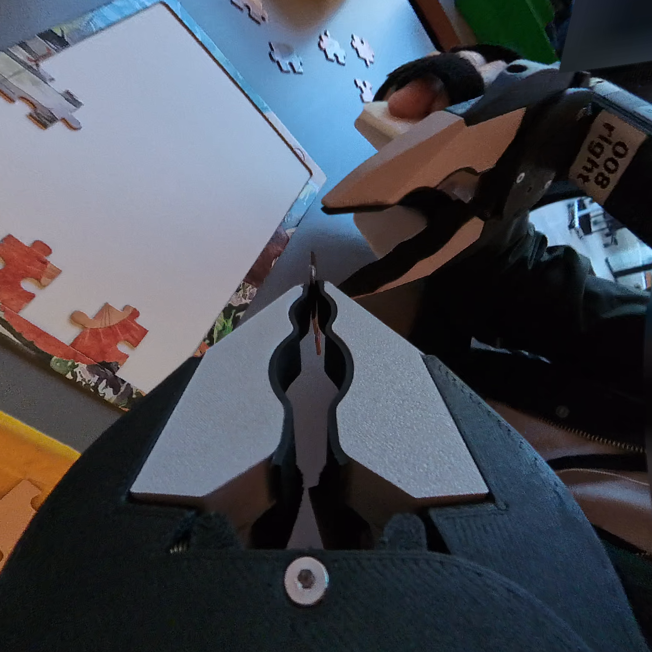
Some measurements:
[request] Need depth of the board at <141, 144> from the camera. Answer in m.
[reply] 0.269
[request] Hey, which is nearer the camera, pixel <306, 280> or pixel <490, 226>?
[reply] pixel <490, 226>
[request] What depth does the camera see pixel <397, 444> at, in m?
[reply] 0.074
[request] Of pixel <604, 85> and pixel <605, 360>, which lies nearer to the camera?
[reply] pixel <604, 85>
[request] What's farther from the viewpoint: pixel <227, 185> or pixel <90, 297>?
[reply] pixel <227, 185>
